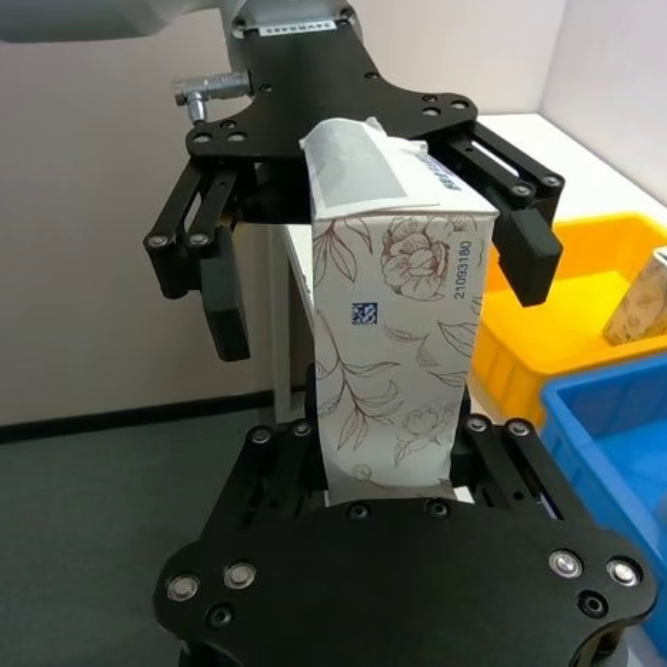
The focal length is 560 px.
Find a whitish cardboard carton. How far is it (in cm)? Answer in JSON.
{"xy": [402, 232], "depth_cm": 11.1}
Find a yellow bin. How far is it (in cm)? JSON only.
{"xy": [560, 337], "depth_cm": 51.8}
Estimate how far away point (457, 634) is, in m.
0.094
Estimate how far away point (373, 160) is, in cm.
13.2
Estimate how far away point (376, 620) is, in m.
0.097
